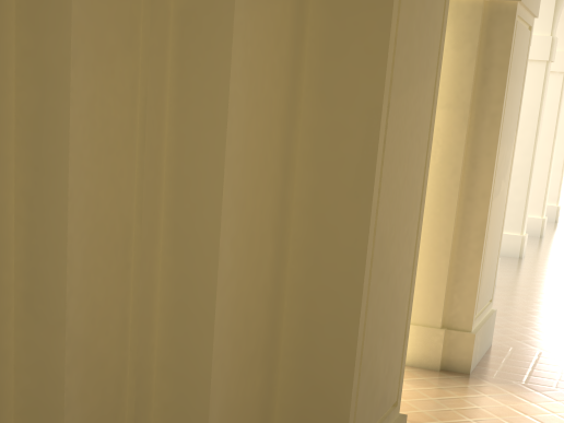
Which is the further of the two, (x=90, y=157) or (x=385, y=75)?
(x=385, y=75)

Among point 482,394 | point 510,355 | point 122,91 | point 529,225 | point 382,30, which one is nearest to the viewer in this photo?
point 122,91

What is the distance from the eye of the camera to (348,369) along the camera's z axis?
5393 mm

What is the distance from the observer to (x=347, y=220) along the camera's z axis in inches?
210

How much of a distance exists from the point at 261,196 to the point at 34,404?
63.2 inches

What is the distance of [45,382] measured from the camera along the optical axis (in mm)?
4012

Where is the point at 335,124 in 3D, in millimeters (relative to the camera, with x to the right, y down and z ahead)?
(285, -459, 5317)

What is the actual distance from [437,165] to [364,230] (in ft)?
14.5

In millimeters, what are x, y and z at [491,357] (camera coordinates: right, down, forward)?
(2296, 1594, 10389)

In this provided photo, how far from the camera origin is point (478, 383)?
9.33 meters

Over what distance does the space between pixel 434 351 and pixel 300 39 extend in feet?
17.1

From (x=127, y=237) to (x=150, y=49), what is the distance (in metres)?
0.82

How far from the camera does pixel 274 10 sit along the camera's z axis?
4852 millimetres

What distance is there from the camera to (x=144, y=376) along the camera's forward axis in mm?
4587

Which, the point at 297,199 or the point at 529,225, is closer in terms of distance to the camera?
the point at 297,199

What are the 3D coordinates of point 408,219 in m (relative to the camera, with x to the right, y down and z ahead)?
(0.80, 0.05, 6.17)

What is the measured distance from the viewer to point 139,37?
14.2 feet

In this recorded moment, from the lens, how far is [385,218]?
559cm

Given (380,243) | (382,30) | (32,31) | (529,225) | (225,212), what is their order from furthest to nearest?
(529,225), (380,243), (382,30), (225,212), (32,31)

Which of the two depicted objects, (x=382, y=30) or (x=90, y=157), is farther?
(x=382, y=30)

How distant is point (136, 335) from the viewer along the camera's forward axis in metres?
4.48

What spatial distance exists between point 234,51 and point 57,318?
1.43 metres

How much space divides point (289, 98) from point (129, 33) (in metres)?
1.17
